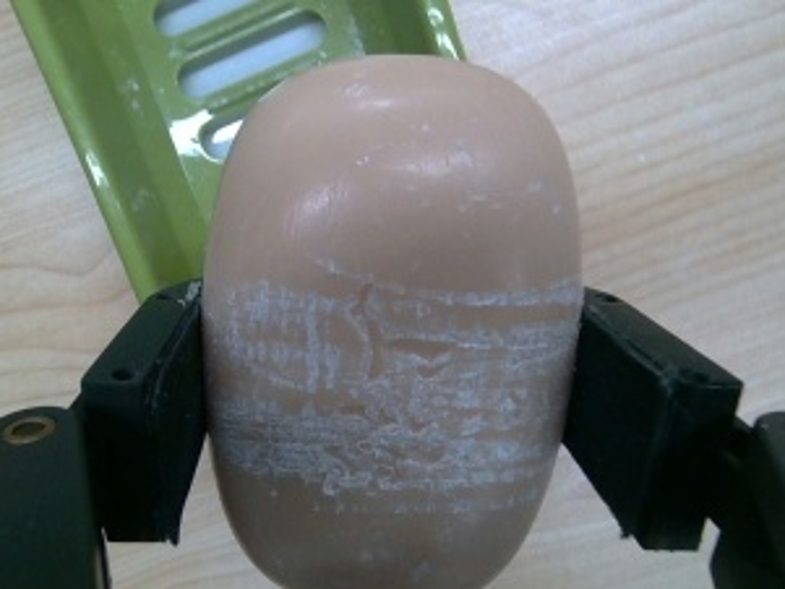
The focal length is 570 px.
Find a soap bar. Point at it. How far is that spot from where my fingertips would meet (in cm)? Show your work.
Where the fingertips would meet: pixel (369, 350), depth: about 11.4 cm
Soap bar: pixel (392, 295), depth: about 6.4 cm
Ahead = object depth - fingertip depth = 6.4 - 11.4 = -5.0 cm
Right of the fingertips: about -0.2 cm
Down from the fingertips: about -0.9 cm
Straight-line distance = sqrt(ahead^2 + right^2 + down^2) = sqrt((-5.0)^2 + (-0.2)^2 + (-0.9)^2) = 5.1 cm
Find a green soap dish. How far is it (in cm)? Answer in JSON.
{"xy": [160, 69], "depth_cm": 15.8}
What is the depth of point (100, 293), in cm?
17.7
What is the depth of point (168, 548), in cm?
19.0
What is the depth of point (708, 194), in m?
0.158
